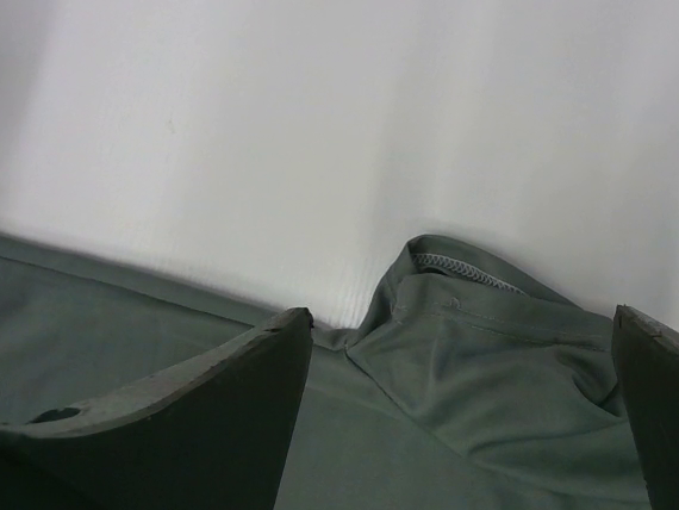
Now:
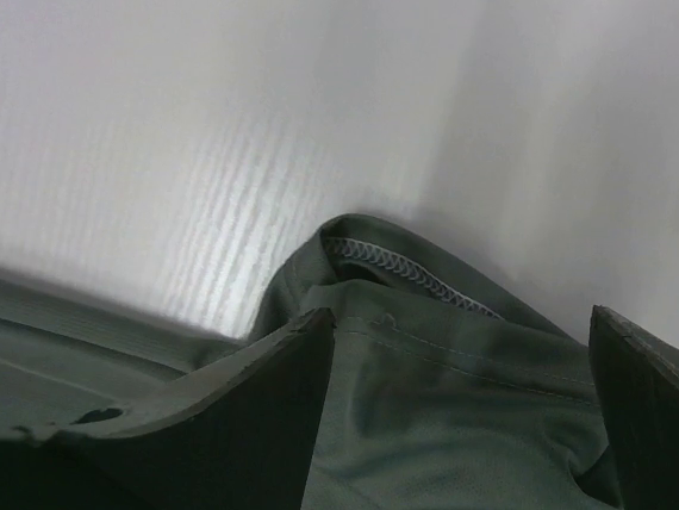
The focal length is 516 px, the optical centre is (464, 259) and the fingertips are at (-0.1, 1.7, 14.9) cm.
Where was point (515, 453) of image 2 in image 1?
[546, 394]
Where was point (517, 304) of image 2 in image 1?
[543, 288]
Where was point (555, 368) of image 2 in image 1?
[572, 328]
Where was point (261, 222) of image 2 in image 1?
[368, 245]
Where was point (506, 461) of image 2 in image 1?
[540, 401]
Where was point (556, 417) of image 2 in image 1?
[578, 362]
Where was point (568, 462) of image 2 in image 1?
[588, 393]
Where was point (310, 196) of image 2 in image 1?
[399, 224]
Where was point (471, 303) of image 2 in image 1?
[511, 287]
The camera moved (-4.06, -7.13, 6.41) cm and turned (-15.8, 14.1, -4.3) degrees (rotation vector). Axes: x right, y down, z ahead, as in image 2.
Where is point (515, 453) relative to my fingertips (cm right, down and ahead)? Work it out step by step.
Same point in image 1: (546, 394)
Lens distortion: small
With the camera's turn undone = (546, 394) rotated by (15.8, -14.1, 4.3) degrees = (412, 249)
Disparity in y = 249 - 453 = -204 px
Pixels from centre = 249 - 259 = -10 px
Depth = (focal length * move down - pixels from centre * move ahead) / disparity = (516 * (-7.13) - (-10) * 6.41) / (-204) = (-3679.08 - (-64.1)) / (-204) = -3614.98 / (-204) = 17.7 cm
Right of the camera = (x - centre x) * depth / focal length = (515 - 464) * 17.7 / 516 = 1.7 cm
Down from the camera = (y - centre y) * depth / focal length = (453 - 259) * 17.7 / 516 = 6.7 cm
From the fingertips = (right, down, depth) - fingertips = (1.7, 6.7, 17.7) - (-0.1, 1.7, 14.9) = (1.8, 5.0, 2.8) cm
If I closed now, would that point be between the fingertips? no
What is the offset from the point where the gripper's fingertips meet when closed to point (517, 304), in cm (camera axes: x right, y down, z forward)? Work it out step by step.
Same point in image 1: (543, 288)
Lens distortion: small
With the camera's turn undone = (543, 288) rotated by (15.8, -14.1, 4.3) degrees = (418, 145)
Disparity in y = 145 - 304 = -159 px
Pixels from centre = 145 - 259 = -114 px
Depth = (focal length * move down - pixels from centre * move ahead) / disparity = (516 * (-7.13) - (-114) * 6.41) / (-159) = (-3679.08 - (-730.74)) / (-159) = -2948.34 / (-159) = 18.5 cm
Right of the camera = (x - centre x) * depth / focal length = (517 - 464) * 18.5 / 516 = 1.9 cm
Down from the camera = (y - centre y) * depth / focal length = (304 - 259) * 18.5 / 516 = 1.6 cm
From the fingertips = (right, down, depth) - fingertips = (1.9, 1.6, 18.5) - (-0.1, 1.7, 14.9) = (2.0, -0.1, 3.6) cm
If I closed now, would that point be between the fingertips? no
